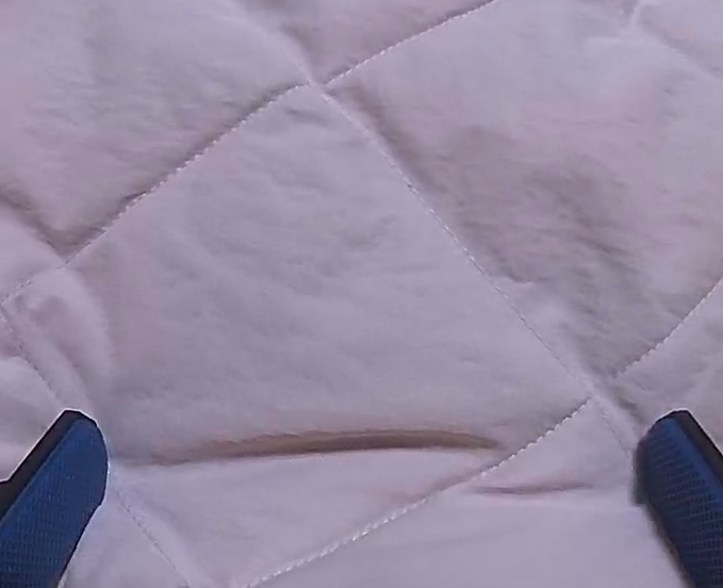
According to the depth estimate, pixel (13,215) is 4 in from the camera.
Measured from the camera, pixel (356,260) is 4 in away.
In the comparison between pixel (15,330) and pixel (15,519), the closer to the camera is pixel (15,519).
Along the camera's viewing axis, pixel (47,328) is 4 in out.
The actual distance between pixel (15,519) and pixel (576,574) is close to 3 in.
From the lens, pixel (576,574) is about 4 in away.
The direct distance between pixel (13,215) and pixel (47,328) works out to 1 in.
